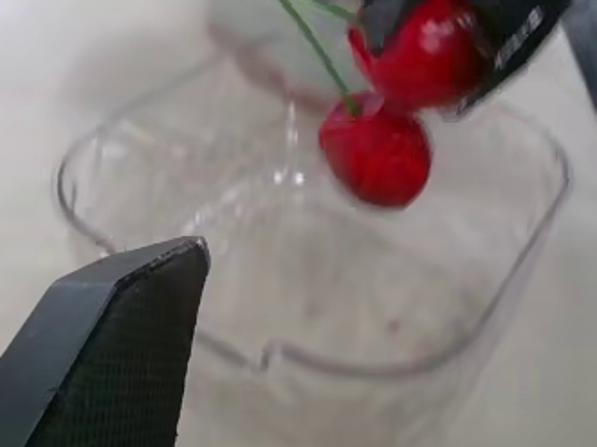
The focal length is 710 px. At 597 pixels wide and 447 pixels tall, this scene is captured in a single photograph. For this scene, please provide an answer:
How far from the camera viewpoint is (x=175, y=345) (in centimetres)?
8.7

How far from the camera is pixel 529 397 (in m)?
0.269

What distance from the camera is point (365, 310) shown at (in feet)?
0.972

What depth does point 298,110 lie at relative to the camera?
39.6cm

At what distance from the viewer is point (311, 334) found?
0.285 metres

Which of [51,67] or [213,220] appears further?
[51,67]

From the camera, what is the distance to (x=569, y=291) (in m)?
0.314

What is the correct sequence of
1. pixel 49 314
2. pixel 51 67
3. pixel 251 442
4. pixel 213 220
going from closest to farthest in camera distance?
pixel 49 314 → pixel 251 442 → pixel 213 220 → pixel 51 67

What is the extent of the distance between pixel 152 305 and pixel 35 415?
22 mm

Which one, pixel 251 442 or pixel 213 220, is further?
pixel 213 220

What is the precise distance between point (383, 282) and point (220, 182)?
0.306 feet

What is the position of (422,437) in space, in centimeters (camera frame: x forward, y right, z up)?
(25.4, 4.5, -7.7)

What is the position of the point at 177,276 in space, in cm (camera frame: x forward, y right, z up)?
(9.0, -1.5, -0.7)

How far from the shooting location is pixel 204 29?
0.456 meters

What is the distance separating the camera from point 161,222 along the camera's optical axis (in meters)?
0.321

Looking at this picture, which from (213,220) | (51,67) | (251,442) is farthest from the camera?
(51,67)

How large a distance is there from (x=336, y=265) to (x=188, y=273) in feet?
0.737

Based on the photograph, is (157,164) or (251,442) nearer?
(251,442)

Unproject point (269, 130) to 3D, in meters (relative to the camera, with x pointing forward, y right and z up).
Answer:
(0.381, -0.014, 0.049)

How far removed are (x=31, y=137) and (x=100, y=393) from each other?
1.062 ft

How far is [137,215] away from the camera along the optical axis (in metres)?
0.324

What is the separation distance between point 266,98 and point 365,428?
210mm

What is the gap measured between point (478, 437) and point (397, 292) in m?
0.073
